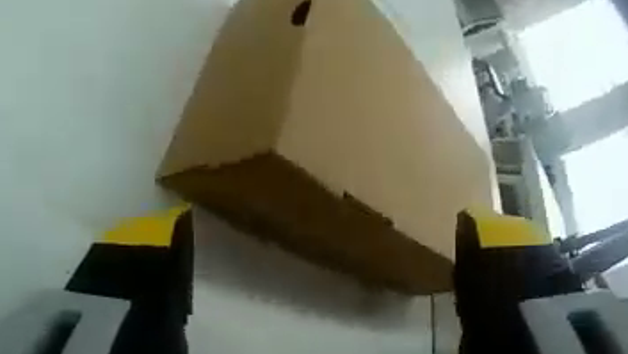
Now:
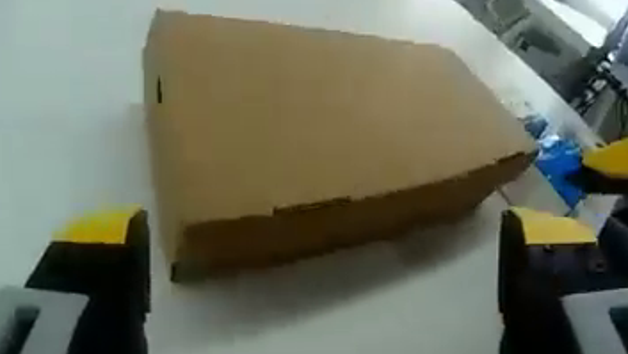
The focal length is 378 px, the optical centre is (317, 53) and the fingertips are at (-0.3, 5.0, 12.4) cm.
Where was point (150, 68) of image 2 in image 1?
out of view
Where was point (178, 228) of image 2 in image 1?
[255, 150]
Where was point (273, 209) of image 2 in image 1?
[343, 191]
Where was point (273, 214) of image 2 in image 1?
[341, 197]
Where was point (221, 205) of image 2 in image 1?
[308, 157]
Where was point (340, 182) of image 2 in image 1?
[391, 203]
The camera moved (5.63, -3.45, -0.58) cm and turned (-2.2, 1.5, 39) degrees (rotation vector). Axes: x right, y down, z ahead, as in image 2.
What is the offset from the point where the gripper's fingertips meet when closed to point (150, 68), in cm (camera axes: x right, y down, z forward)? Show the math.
In image 1: out of view, so can't triangulate
Depth ~ 22.8 cm
Right of the camera ~ -10.9 cm
Down from the camera ~ 1.0 cm
Offset = (right, down, depth) - fingertips = (-10.9, 1.0, 22.8) - (-0.3, 5.0, 12.4) = (-10.6, -4.0, 10.4) cm
Between the fingers? no
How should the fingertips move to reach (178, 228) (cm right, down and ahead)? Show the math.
In image 1: (255, 150)
Lens distortion: too large to triangulate
Depth ~ 13.9 cm
Right of the camera ~ -5.8 cm
Down from the camera ~ 7.4 cm
Offset = (right, down, depth) - fingertips = (-5.8, 7.4, 13.9) - (-0.3, 5.0, 12.4) = (-5.5, 2.4, 1.5) cm
Between the fingers? no
